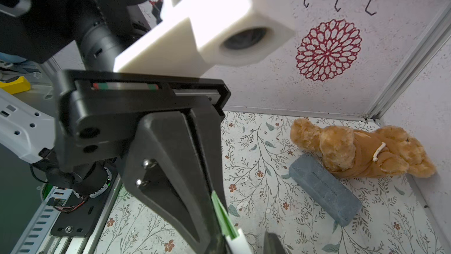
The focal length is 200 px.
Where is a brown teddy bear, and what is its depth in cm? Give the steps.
Location: (381, 153)
Edge pixels: (298, 146), (428, 157)
Apparent span = √((428 - 298)² + (157 - 146)²) = 130 px
Real span ≈ 30.0 cm
Distance = focal length · real span / apparent span = 200 · 30.0 / 130 = 46.2 cm
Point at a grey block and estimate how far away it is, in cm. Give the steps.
Location: (326, 190)
Edge pixels: (314, 200), (336, 178)
Apparent span = √((336 - 314)² + (200 - 178)²) = 31 px
Real span ≈ 7.2 cm
Distance = focal length · real span / apparent span = 200 · 7.2 / 31 = 46.5 cm
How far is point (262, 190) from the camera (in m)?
0.464
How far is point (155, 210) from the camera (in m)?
0.122
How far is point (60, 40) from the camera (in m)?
0.147
